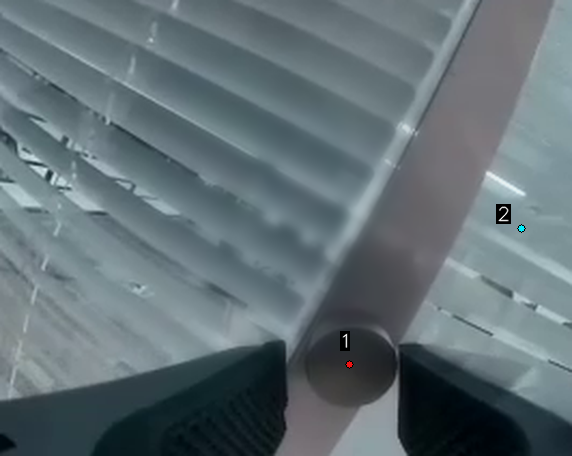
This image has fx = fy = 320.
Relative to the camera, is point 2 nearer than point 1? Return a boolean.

false

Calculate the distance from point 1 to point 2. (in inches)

5.0 in

